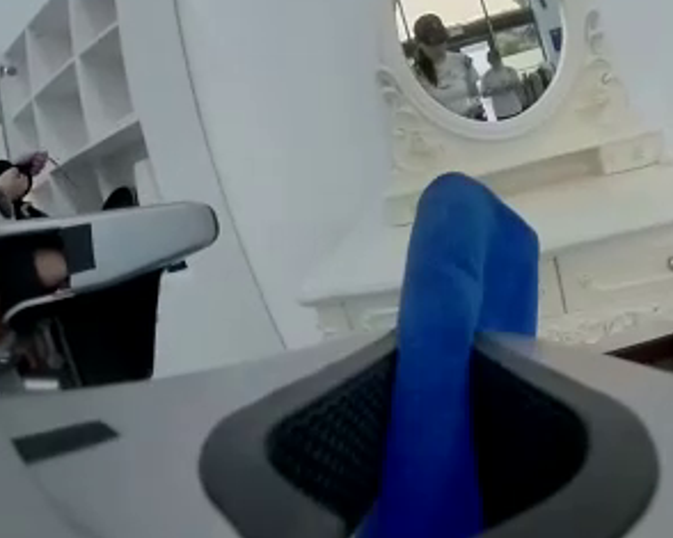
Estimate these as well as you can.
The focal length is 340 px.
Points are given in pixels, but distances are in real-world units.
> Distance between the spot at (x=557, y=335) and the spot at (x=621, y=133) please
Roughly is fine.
Roughly 50 cm in a straight line.
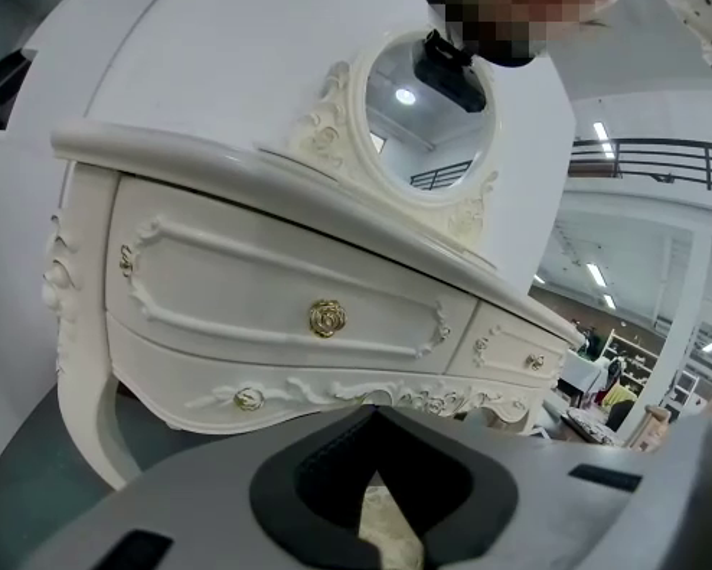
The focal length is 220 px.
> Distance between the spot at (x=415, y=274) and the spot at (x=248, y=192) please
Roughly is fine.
Roughly 16 cm in a straight line.
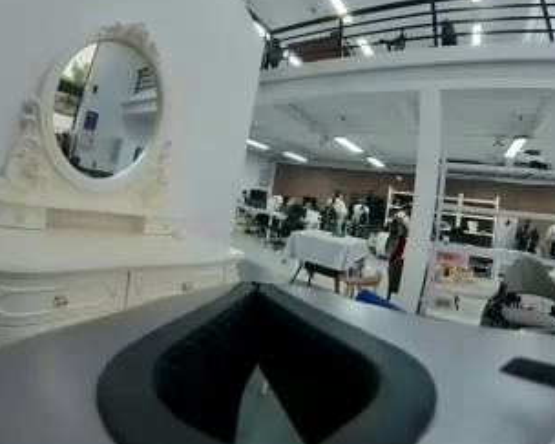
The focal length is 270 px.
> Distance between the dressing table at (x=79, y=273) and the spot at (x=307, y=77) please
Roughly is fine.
Roughly 377 cm in a straight line.
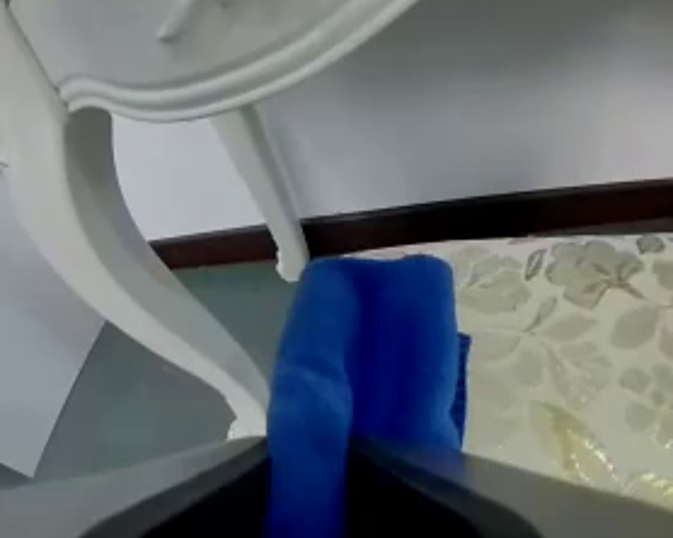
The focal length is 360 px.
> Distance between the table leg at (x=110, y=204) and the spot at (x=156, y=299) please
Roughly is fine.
Roughly 9 cm in a straight line.
